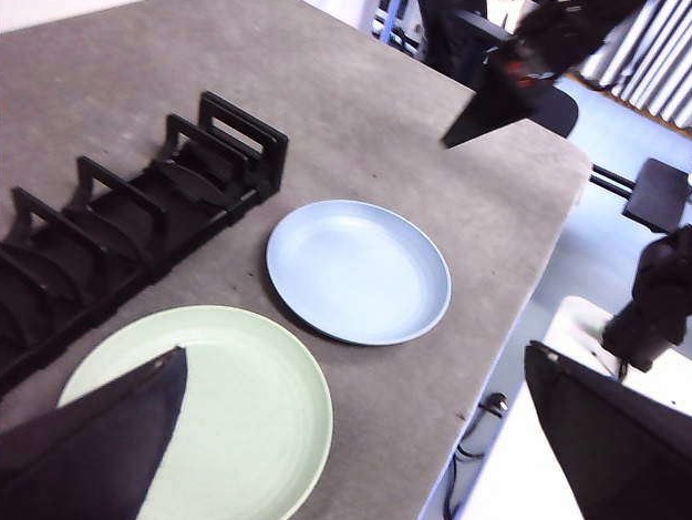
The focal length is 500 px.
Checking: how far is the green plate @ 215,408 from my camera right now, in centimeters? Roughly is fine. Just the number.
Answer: 41
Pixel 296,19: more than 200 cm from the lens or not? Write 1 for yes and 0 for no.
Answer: 0
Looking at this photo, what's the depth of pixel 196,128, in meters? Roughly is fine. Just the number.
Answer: 0.54
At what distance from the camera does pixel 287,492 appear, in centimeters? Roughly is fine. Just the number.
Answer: 37
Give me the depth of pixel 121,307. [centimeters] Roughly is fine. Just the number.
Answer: 46
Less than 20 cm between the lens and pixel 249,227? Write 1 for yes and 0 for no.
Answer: 0
